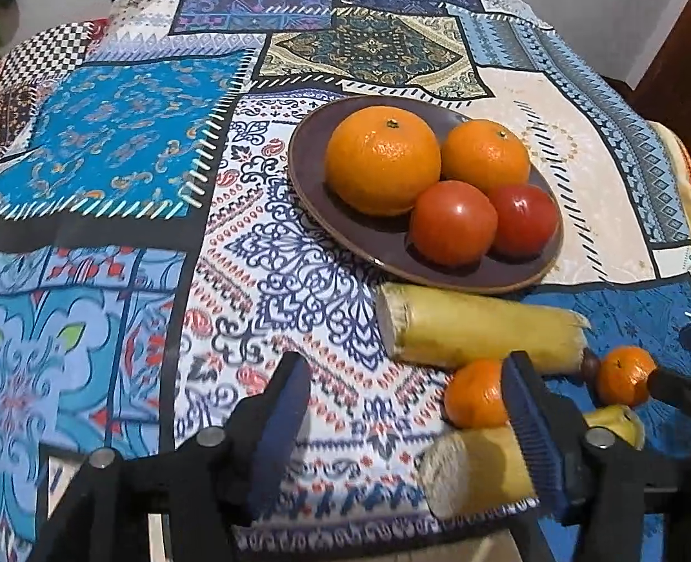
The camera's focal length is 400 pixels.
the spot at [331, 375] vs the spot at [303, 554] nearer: spot at [303, 554]
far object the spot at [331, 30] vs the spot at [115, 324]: spot at [331, 30]
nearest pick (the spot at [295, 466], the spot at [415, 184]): spot at [295, 466]
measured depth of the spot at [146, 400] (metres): 0.154
